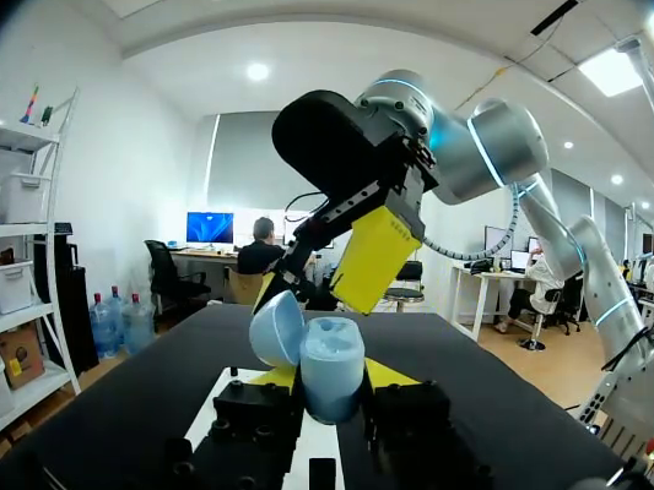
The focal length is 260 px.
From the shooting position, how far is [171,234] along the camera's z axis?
2.680m

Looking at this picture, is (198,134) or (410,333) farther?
(198,134)

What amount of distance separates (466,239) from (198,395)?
2.989 m

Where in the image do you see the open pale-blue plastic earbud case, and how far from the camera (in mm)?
(331, 364), 87 mm

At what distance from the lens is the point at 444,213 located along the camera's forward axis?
2.746 meters

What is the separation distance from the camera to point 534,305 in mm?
1755

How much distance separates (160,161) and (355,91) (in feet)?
7.304

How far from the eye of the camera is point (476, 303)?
2.562 m

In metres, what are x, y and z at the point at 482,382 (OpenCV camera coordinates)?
(0.251, 0.217, 0.315)

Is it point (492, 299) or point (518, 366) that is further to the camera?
point (492, 299)

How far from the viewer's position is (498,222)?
2.645m

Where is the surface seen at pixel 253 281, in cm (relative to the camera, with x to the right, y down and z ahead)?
(-48.8, 23.5, 165.2)

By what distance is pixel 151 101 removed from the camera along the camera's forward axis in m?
1.912

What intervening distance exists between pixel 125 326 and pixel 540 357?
3.438m

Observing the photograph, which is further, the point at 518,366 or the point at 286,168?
the point at 286,168

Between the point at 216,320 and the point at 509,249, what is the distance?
9.324ft

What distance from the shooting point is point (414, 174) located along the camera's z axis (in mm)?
125

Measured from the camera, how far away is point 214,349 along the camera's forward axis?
1.347 ft
